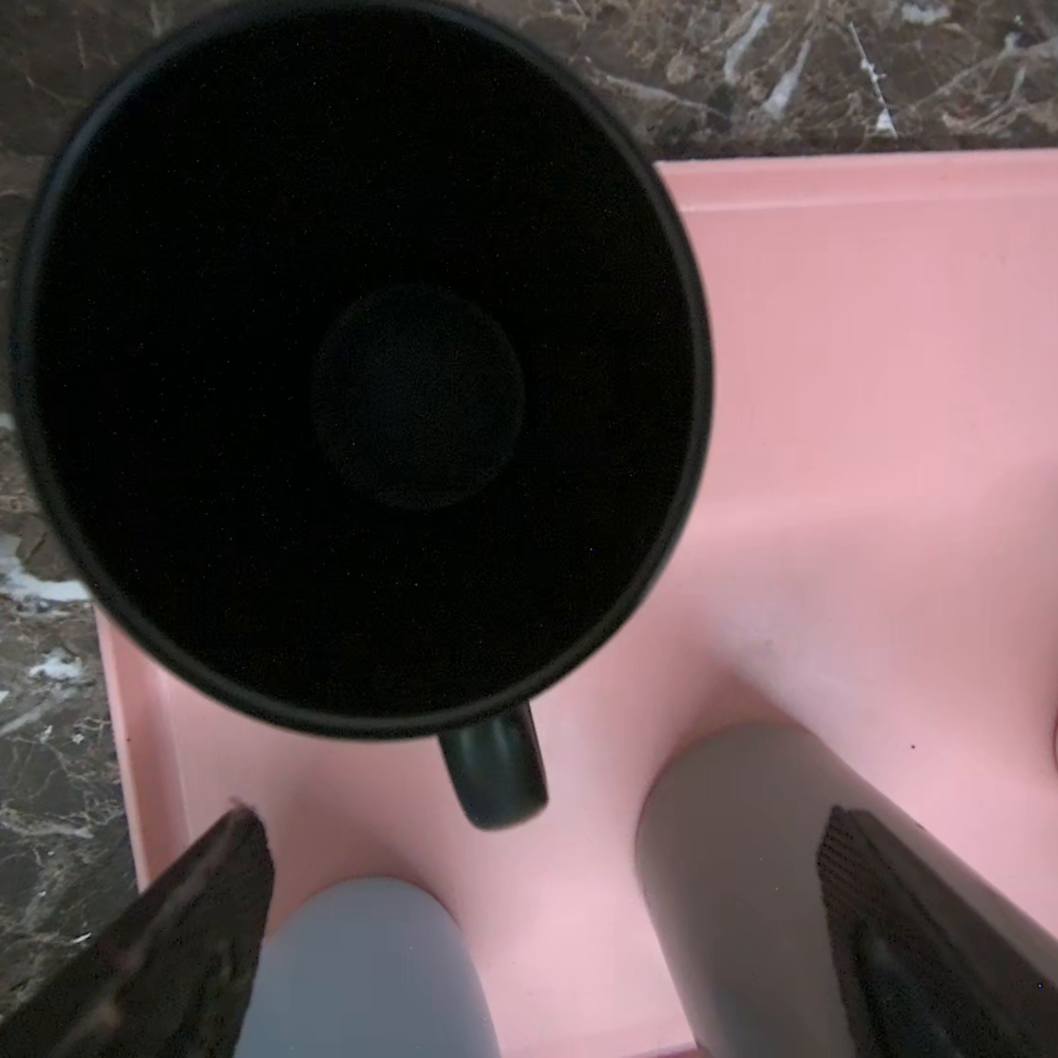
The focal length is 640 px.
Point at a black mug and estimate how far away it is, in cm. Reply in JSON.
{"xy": [360, 348], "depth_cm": 17.4}
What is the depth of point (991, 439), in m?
0.209
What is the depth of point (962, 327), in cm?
20.3
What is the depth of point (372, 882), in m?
0.190
